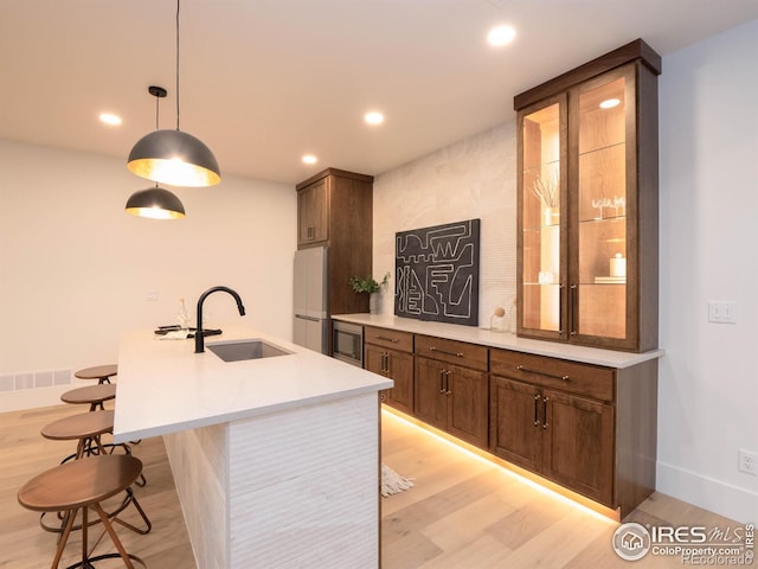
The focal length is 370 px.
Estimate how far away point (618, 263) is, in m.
2.26
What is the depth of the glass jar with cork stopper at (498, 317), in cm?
318.0
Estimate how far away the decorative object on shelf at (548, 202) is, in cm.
264.8
